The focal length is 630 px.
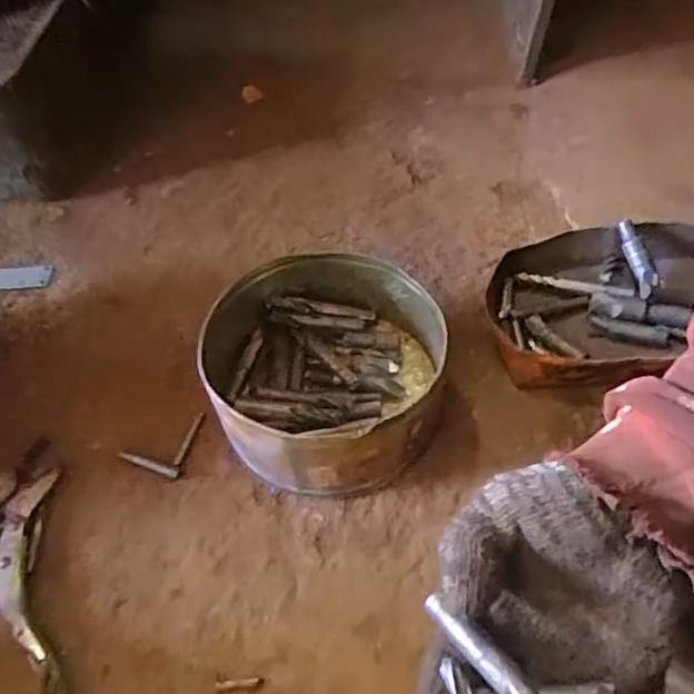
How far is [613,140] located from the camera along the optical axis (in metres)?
0.722

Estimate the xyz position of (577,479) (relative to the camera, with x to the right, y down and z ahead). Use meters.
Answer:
(0.114, 0.065, 0.311)

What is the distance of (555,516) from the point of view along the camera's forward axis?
0.304m

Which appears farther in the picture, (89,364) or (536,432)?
(89,364)

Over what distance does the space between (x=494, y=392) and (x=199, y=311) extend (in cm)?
29.9

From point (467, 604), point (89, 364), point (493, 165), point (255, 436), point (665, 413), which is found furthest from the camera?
point (493, 165)

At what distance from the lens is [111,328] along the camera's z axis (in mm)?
608

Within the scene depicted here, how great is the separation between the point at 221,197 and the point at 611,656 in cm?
56.0

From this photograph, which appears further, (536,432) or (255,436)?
(536,432)

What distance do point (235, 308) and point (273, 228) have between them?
5.75 inches

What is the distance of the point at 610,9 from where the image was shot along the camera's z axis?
0.761m

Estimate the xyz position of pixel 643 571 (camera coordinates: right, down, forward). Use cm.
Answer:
(13.9, 10.5, 29.5)

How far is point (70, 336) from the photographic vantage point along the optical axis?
600 mm

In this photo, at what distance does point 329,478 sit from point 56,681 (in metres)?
0.225

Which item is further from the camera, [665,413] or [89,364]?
[89,364]

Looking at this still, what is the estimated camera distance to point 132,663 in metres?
0.429

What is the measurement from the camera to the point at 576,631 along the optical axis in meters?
0.308

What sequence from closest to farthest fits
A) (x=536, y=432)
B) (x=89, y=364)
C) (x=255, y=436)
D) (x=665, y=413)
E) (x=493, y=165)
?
(x=665, y=413)
(x=255, y=436)
(x=536, y=432)
(x=89, y=364)
(x=493, y=165)

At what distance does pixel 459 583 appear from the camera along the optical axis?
0.290 m

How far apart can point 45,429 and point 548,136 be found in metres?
0.624

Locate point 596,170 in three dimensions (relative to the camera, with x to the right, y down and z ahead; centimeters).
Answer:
(27.2, -19.2, 68.7)

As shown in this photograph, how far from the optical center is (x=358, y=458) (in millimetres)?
452

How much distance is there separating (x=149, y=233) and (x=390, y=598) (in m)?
0.447
